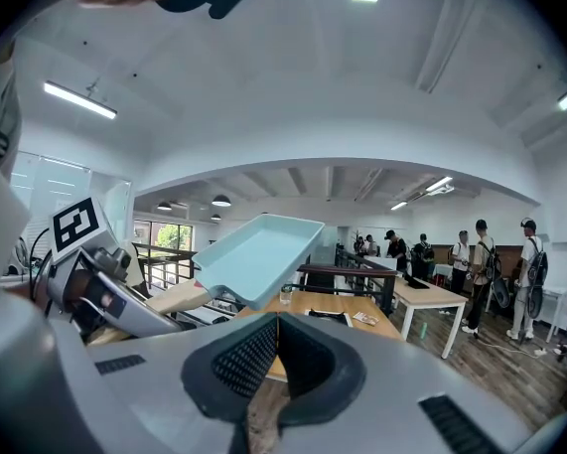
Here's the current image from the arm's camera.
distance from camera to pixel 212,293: 0.18 m
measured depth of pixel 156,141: 2.47 m
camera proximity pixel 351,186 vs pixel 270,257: pixel 270,257
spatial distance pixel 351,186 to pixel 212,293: 6.10 m
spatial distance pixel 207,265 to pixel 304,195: 6.70 m
